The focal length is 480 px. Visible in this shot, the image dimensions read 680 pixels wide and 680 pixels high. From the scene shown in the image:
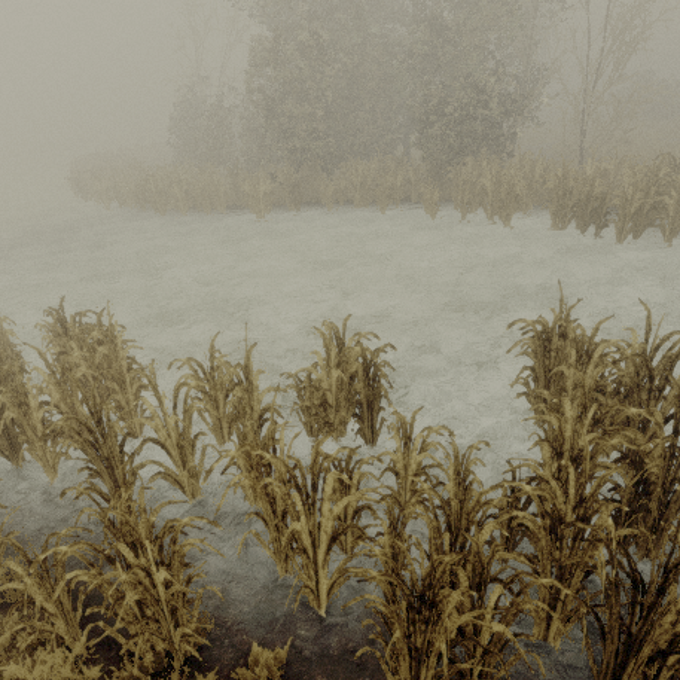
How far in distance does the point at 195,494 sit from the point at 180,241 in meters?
14.5

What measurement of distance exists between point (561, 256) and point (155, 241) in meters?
14.3

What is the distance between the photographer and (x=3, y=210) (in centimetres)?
2916

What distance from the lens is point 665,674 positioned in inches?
136

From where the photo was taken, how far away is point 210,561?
196 inches

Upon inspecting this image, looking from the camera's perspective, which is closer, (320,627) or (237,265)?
(320,627)

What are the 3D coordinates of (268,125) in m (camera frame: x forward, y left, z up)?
(21.77, 3.26, 9.47)

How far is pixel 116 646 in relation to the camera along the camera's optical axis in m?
4.09

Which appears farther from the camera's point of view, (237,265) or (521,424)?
(237,265)

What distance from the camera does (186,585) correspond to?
373cm

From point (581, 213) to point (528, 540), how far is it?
42.2ft

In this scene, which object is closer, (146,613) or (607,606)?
(607,606)

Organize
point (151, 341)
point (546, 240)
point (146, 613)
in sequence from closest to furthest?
point (146, 613), point (151, 341), point (546, 240)

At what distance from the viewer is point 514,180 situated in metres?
16.3

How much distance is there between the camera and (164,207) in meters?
22.6

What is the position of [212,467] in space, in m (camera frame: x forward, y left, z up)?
(3.75, 1.05, -1.05)

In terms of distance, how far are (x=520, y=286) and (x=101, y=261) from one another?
13741mm

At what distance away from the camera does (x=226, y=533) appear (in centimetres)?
535

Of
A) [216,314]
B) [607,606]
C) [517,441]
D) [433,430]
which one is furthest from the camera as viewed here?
[216,314]

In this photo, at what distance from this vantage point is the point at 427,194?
60.8ft

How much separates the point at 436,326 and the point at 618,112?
1621 cm

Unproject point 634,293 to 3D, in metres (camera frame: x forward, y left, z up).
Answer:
(11.03, -6.37, 0.96)
